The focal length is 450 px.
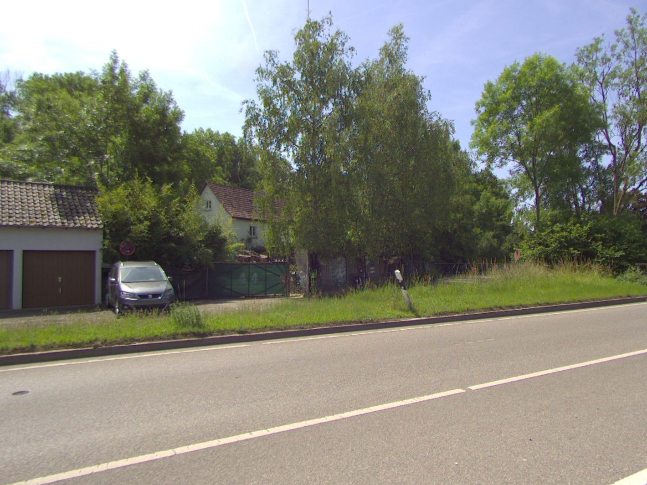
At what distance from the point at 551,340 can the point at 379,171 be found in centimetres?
1408

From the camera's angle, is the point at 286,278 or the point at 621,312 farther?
the point at 286,278

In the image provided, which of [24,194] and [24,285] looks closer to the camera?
[24,285]

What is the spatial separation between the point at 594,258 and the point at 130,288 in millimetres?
21599

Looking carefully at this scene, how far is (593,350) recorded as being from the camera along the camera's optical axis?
699cm

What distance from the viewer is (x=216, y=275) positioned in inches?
811

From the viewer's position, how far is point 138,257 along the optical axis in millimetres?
18874

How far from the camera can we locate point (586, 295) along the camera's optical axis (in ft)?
46.0

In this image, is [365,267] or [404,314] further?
[365,267]

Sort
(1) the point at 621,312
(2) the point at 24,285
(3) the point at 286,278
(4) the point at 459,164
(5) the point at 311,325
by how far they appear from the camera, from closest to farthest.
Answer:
(5) the point at 311,325, (1) the point at 621,312, (2) the point at 24,285, (3) the point at 286,278, (4) the point at 459,164

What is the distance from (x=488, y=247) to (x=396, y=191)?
4168 cm

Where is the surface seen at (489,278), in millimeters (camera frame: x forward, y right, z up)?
(15203, 5655, -1184)

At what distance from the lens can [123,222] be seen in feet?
63.2

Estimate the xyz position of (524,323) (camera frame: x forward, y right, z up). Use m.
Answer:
(9.76, 4.40, -1.71)

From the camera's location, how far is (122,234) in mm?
18303

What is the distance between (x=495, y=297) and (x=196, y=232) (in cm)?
1318

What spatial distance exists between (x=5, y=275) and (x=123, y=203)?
512 cm

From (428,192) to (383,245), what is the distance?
376cm

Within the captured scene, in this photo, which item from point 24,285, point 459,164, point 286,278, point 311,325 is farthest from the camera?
point 459,164

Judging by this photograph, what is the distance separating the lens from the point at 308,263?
21.8m

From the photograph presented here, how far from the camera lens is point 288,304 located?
34.0 feet

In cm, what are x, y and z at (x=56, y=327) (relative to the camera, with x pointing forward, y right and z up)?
(712, -425, -130)

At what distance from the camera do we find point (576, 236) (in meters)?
23.2
